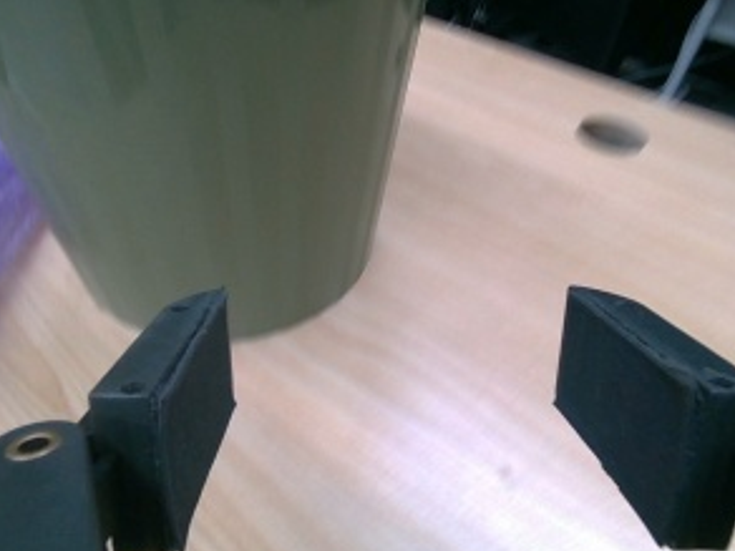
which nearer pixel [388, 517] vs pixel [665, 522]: Pixel [665, 522]
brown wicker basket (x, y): No brown wicker basket in this image
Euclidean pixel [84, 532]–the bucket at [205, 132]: 0.143 metres
